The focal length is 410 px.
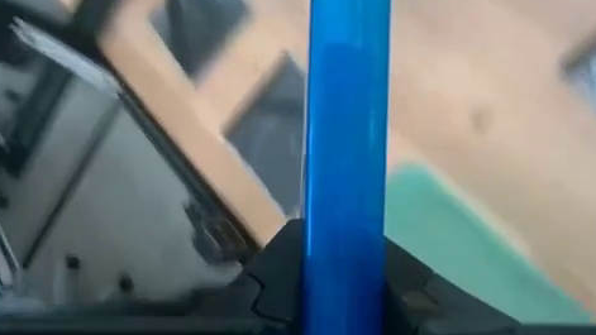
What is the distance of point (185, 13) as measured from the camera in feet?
1.871

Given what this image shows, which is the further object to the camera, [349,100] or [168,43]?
[168,43]

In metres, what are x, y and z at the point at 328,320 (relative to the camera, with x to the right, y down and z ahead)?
(0.005, 0.027, 0.071)

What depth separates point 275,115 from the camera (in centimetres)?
47.7

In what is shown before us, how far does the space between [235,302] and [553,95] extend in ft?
1.191

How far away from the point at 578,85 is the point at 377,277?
345 millimetres

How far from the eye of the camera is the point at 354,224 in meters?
0.073

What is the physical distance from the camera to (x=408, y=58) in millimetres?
408

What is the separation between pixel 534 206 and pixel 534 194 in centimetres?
1.0

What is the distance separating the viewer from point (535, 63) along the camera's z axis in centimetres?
35.0

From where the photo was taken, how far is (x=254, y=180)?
48.5 cm

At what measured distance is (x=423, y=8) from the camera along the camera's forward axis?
1.330ft

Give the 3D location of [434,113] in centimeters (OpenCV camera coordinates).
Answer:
(12.8, -5.1, 38.7)

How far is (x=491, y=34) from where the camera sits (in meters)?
0.370

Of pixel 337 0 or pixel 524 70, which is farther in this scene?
pixel 524 70

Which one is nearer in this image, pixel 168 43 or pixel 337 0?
pixel 337 0

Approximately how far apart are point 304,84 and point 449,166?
0.182 meters
